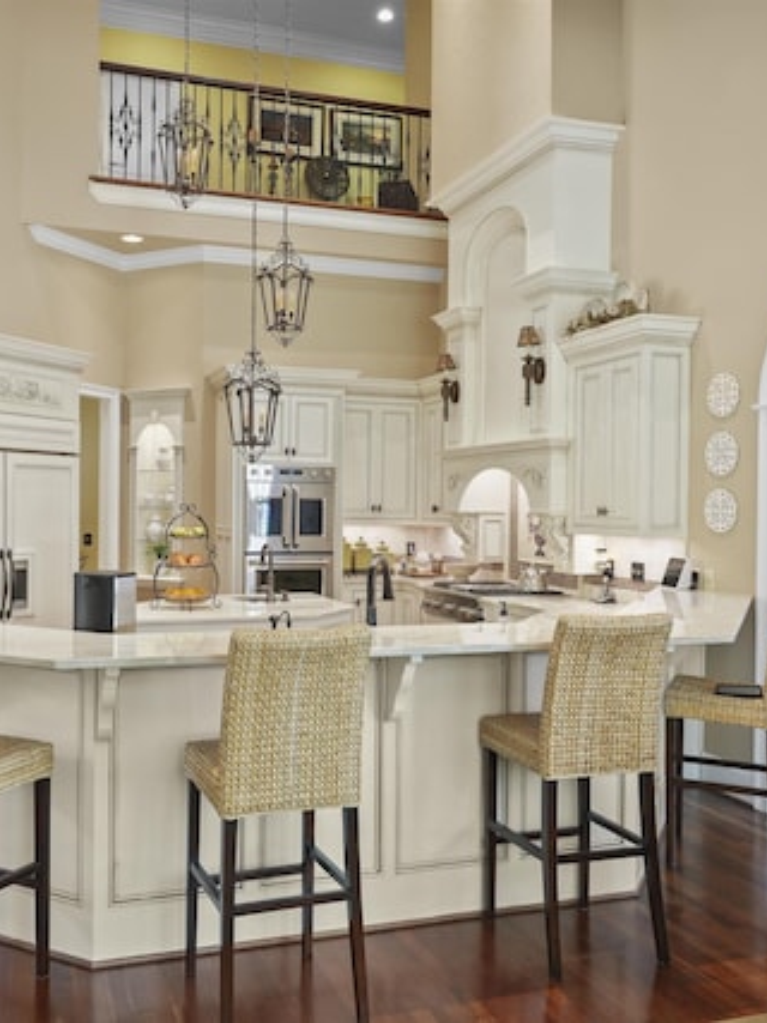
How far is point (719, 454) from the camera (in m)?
5.352
